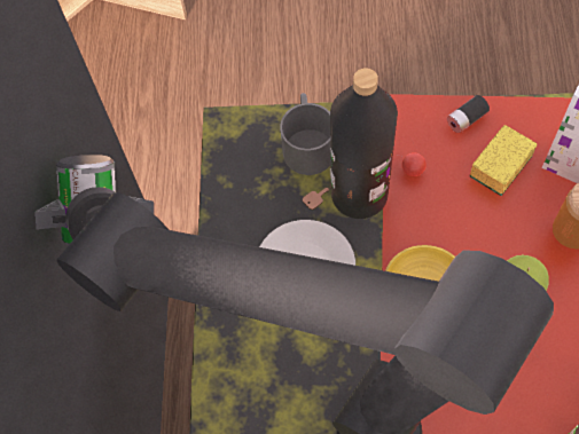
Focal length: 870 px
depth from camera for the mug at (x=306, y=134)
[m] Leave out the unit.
1.41
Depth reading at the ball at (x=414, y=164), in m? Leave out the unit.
1.34
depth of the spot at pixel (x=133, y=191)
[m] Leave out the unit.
1.67
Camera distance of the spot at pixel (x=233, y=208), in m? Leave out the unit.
1.36
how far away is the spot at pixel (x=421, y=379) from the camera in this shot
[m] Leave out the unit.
0.70
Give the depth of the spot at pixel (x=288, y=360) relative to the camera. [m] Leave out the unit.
1.25
